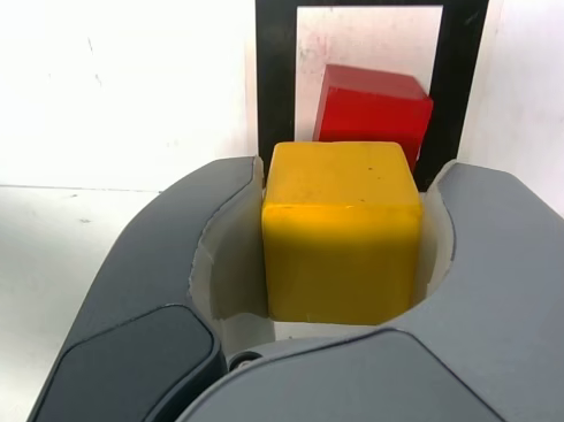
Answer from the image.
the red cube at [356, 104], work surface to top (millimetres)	40
